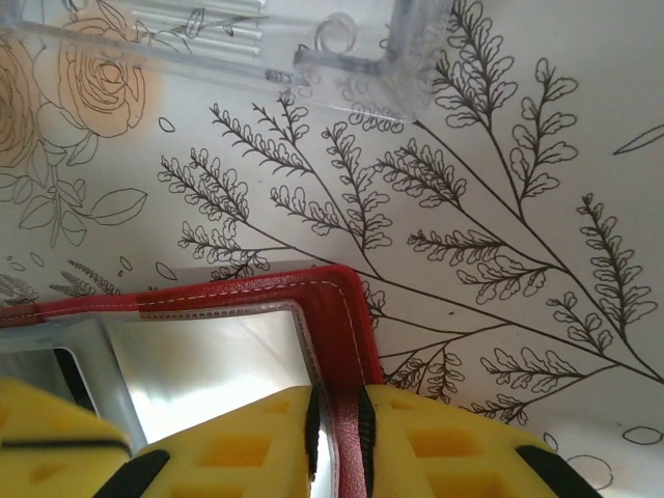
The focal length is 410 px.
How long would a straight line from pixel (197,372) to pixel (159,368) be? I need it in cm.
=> 1.2 cm
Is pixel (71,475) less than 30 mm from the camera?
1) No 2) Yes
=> 1
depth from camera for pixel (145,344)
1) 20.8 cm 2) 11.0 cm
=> 2
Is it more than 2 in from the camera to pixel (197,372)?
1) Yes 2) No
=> 1
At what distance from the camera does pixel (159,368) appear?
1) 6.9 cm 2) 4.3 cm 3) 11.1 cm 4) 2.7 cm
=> 3
